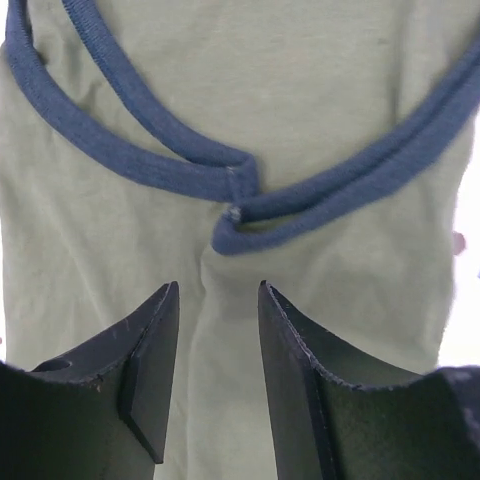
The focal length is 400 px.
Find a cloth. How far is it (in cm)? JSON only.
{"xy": [298, 89], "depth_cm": 18.0}
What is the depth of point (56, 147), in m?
0.20
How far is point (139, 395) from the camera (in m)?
0.08
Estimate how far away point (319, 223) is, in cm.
18.2
